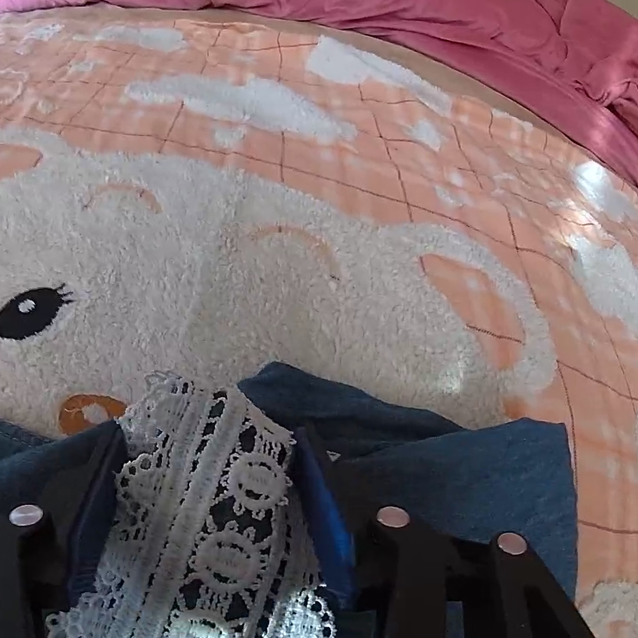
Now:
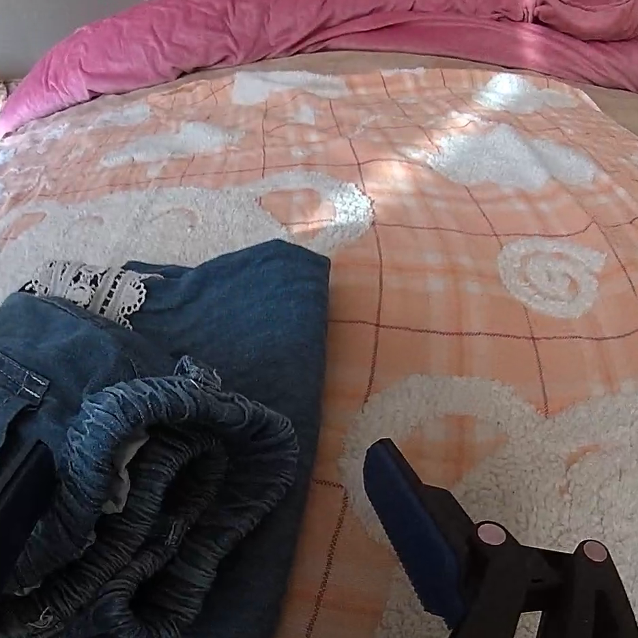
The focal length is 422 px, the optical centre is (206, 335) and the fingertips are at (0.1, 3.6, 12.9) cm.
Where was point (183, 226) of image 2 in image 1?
[321, 274]
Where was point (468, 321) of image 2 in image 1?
[627, 517]
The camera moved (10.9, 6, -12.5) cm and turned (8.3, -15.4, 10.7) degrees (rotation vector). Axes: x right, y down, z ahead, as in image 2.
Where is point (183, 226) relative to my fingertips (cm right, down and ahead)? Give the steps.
Match in image 1: (321, 274)
Lens distortion: small
Corrected for the turn = (321, 274) rotated by (-8.3, 15.4, -10.7) degrees = (443, 299)
Parallax in x = 443 − 183 = 260 px
Pixels from centre = 443 − 206 = 237 px
Depth = (focal length × move right − pixels from centre × move ahead) ÷ parallax = (422 × 10.9 − 237 × (-12.5)) ÷ 260 = (4599.8 − (-2962.5)) ÷ 260 = 7562.3 ÷ 260 = 29.1 cm
Right of the camera ≈ -1.6 cm
Down from the camera ≈ -7.7 cm
Offset = (right, down, depth) − fingertips = (-1.6, -7.7, 29.1) − (0.1, 3.6, 12.9) = (-1.7, -11.3, 16.2) cm
Would closing now pinch that exact spot? no
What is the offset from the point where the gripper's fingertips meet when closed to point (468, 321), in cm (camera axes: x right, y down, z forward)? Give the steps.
Match in image 1: (627, 517)
Lens distortion: too large to triangulate
Estimated depth ≈ 16.1 cm
Right of the camera ≈ 11.7 cm
Down from the camera ≈ -0.6 cm
Offset = (right, down, depth) − fingertips = (11.7, -0.6, 16.1) − (0.1, 3.6, 12.9) = (11.6, -4.2, 3.2) cm
Would closing now pinch that exact spot? no
